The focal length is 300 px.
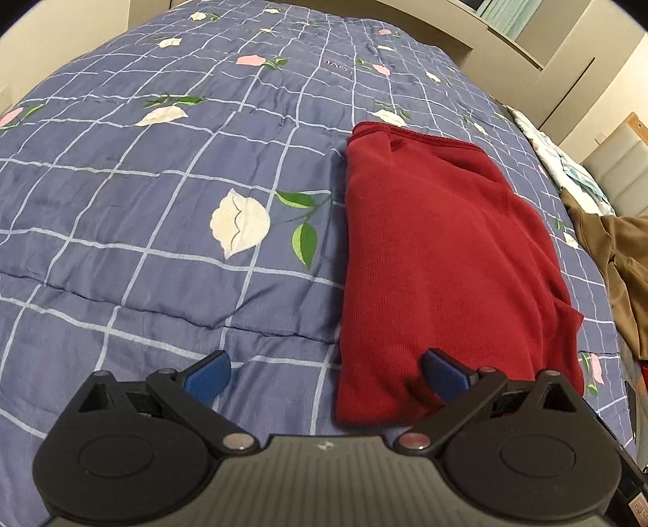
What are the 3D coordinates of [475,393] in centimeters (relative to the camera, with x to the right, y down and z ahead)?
(4.5, 3.4, 7.9)

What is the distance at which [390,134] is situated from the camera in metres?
0.27

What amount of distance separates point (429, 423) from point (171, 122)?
0.974 ft

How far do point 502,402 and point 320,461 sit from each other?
0.07 metres

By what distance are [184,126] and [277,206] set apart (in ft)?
0.43

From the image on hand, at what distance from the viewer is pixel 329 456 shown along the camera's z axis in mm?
56

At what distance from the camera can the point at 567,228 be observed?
40.9cm

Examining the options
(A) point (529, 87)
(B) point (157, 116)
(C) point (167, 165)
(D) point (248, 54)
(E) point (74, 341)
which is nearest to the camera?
(E) point (74, 341)

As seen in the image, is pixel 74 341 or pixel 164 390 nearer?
pixel 164 390

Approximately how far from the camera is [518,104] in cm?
137.9

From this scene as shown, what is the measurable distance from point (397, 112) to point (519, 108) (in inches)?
68.96

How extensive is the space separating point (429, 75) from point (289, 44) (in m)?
0.38

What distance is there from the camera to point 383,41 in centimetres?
67.3

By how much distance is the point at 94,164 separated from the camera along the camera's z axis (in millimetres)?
178

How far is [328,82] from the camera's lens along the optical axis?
0.37 m

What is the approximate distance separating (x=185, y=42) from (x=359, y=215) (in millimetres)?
465

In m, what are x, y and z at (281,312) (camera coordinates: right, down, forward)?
(-0.026, 0.018, 0.173)

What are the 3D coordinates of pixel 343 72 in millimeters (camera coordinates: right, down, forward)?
(29, -355, 424)

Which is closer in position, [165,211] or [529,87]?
[165,211]

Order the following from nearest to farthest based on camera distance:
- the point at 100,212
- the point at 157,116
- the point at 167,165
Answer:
the point at 100,212, the point at 167,165, the point at 157,116

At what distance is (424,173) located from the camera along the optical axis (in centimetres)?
25.1

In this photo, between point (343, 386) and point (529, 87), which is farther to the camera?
point (529, 87)

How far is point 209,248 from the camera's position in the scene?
175mm
